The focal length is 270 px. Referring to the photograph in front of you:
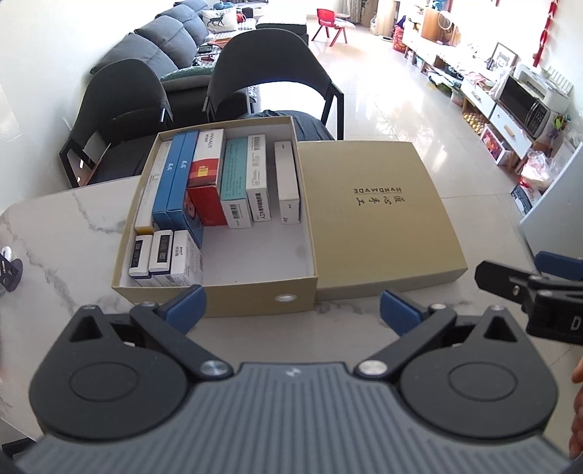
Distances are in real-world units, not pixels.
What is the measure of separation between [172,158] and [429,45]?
3.13m

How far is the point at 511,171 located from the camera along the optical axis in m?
1.66

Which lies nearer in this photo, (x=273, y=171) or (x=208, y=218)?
(x=208, y=218)

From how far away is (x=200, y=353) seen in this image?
6.8 centimetres

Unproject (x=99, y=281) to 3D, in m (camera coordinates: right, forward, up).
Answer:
(-0.350, 0.391, -0.101)

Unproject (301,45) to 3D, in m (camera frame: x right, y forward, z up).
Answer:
(0.032, 0.942, 0.744)

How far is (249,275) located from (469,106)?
2648 millimetres

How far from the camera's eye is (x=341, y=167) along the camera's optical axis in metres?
0.48

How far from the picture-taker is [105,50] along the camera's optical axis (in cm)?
102.4

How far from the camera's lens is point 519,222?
1378 mm

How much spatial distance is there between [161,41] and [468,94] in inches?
100.01

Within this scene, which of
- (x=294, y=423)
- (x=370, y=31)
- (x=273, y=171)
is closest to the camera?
(x=294, y=423)

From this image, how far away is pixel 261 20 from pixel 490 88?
2545 mm

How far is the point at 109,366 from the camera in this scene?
0.05 m

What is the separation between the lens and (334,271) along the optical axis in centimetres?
36.7

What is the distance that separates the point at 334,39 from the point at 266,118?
3.32 metres

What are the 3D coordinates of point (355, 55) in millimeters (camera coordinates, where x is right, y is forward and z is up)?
(752, 2780, 2074)

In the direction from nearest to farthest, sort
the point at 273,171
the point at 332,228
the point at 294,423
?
the point at 294,423 < the point at 332,228 < the point at 273,171

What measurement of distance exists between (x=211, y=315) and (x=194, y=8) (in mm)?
3165

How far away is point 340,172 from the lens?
470mm

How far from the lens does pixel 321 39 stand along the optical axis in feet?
10.04

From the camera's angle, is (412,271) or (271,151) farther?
(271,151)

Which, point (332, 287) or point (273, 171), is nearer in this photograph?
point (332, 287)
